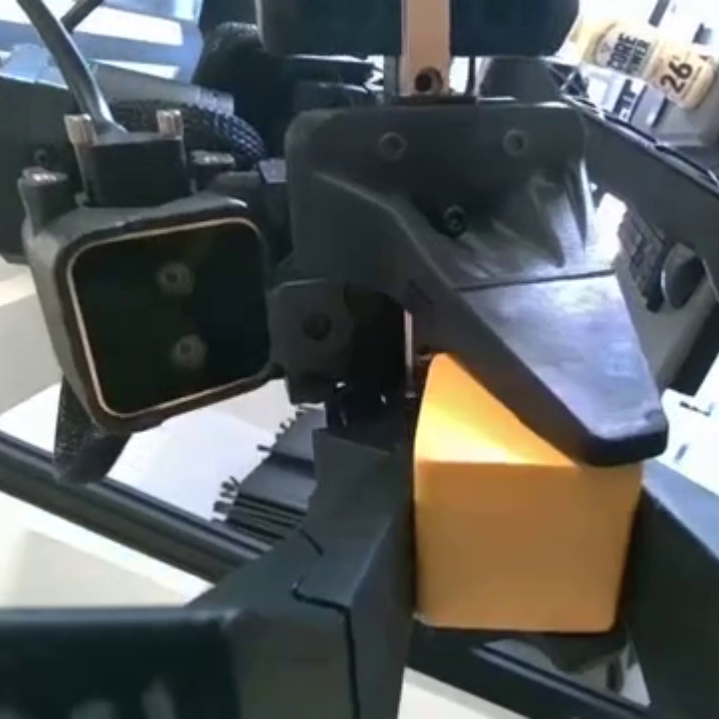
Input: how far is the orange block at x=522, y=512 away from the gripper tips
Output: 2.3 centimeters
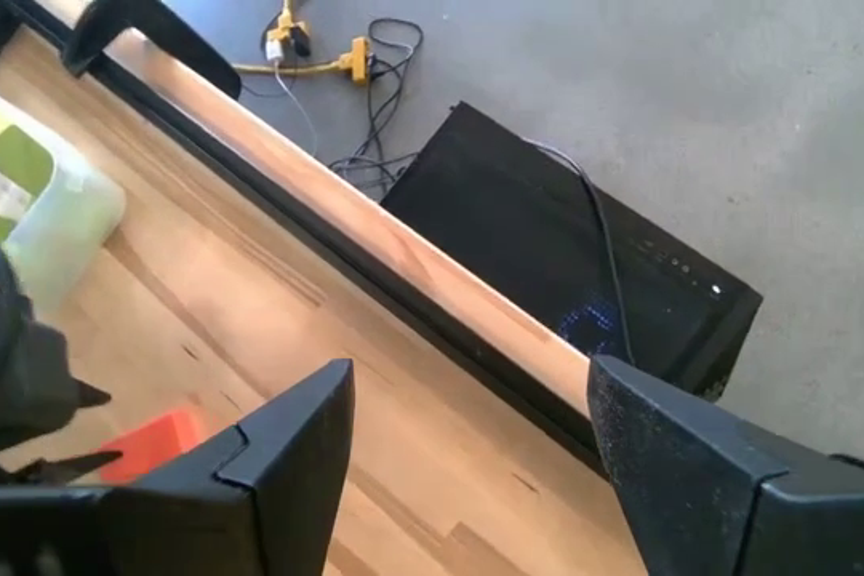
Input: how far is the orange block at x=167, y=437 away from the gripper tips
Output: 29.9 centimeters
